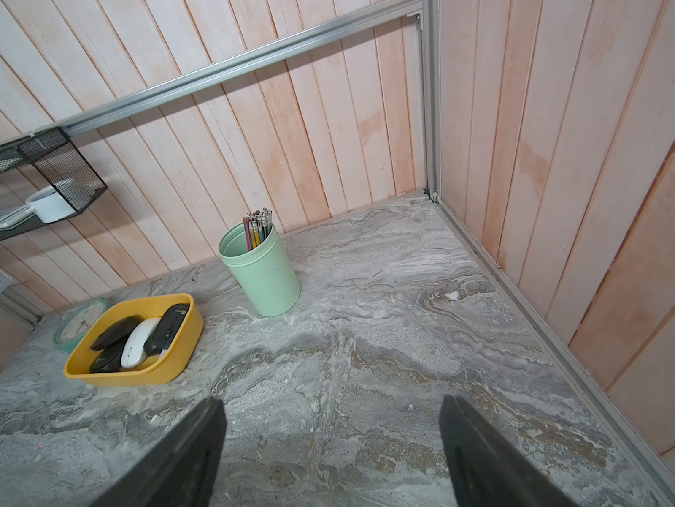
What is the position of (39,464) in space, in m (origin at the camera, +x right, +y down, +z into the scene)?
(-0.523, 0.344, 0.492)

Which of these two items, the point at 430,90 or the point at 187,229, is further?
the point at 187,229

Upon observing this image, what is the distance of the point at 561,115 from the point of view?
0.35 metres

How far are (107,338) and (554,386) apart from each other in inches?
30.98

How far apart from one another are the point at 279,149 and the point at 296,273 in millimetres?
283

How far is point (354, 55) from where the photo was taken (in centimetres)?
60.1

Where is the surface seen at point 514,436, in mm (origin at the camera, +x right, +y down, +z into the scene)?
(216, 208, 351)

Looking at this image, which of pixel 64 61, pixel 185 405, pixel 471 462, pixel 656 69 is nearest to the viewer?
pixel 471 462

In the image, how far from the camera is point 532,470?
0.06m

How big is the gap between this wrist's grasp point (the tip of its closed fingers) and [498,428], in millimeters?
367

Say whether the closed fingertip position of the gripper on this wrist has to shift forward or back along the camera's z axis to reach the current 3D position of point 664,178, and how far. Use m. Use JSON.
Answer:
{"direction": "forward", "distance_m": 0.171}

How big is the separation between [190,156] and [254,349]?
0.45 metres

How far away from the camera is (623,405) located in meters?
0.38

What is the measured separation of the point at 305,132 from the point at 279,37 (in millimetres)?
177

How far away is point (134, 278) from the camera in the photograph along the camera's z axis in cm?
82.9

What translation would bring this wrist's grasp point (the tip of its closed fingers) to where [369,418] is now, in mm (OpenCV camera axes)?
(45, 169, 310)

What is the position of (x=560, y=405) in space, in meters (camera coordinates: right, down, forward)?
(0.280, 0.178, 0.360)

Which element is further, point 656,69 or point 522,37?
point 522,37

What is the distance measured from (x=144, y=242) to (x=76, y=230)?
0.527 ft

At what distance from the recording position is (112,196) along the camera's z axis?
2.274 feet

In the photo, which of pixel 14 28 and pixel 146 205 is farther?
pixel 146 205

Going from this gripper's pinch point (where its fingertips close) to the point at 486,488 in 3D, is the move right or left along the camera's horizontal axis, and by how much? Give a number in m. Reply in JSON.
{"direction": "right", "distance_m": 0.038}

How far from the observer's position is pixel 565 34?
0.32 metres

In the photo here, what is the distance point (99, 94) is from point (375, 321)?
0.71 m

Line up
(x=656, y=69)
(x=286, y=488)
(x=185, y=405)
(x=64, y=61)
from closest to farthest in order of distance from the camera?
(x=656, y=69) → (x=286, y=488) → (x=185, y=405) → (x=64, y=61)

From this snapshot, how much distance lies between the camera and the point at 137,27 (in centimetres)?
52.6

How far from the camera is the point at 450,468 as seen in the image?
0.304ft
